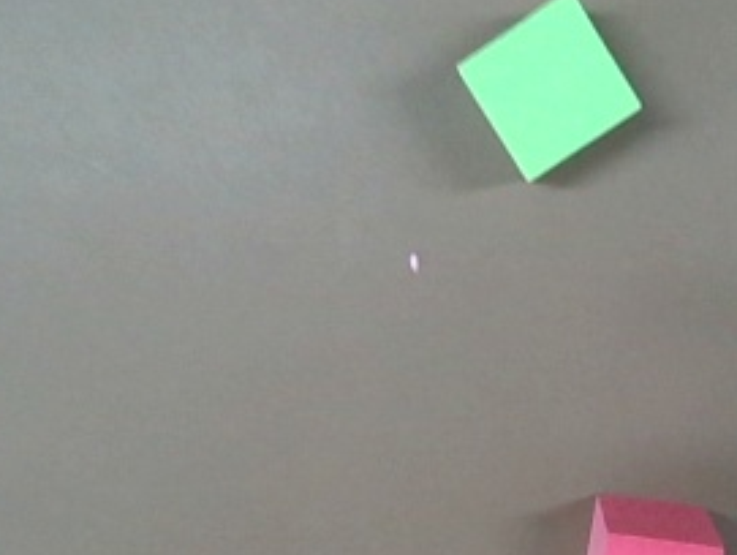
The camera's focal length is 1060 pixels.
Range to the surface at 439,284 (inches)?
22.0
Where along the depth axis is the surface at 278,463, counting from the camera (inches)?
22.8
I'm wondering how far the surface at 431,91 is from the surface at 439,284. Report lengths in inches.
3.8
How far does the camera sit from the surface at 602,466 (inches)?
21.9
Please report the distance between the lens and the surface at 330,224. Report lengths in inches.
22.1
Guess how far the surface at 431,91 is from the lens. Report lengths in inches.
21.6
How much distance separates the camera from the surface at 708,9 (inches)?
20.8
